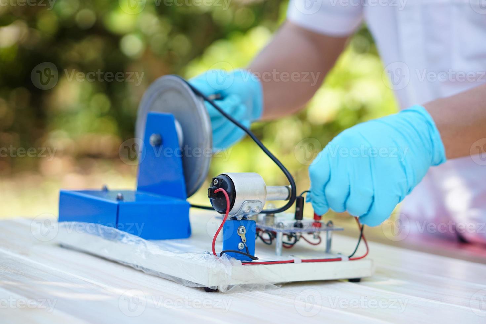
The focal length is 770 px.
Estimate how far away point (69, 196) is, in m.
0.835
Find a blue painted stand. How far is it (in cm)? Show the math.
Location: (149, 195)
Endpoints: (59, 220), (181, 162)
Size in pixels = sqrt((181 - 59)^2 + (220 - 162)^2) = 135 px
Real size: about 14.4 cm
Depth = focal length * real size / size in pixels = 770 * 14.4 / 135 = 82.1 cm
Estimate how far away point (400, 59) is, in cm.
107.4
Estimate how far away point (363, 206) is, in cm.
78.0
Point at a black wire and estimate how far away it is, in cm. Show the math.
Location: (259, 144)
Endpoints: (178, 75), (294, 200)
Size in pixels = sqrt((294 - 178)^2 + (200 - 75)^2) = 171 px
Real size: about 17.5 cm
Depth = focal length * real size / size in pixels = 770 * 17.5 / 171 = 78.8 cm
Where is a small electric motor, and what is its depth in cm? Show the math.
Location: (242, 208)
Endpoints: (234, 257), (248, 172)
Size in pixels = sqrt((248 - 234)^2 + (257 - 172)^2) = 86 px
Real size: about 7.8 cm
Depth = focal length * real size / size in pixels = 770 * 7.8 / 86 = 69.8 cm
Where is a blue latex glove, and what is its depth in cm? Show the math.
Location: (376, 165)
Endpoints: (312, 205), (436, 127)
Size in pixels = sqrt((436 - 312)^2 + (205 - 127)^2) = 146 px
Real size: about 14.8 cm
Depth = focal length * real size / size in pixels = 770 * 14.8 / 146 = 78.1 cm
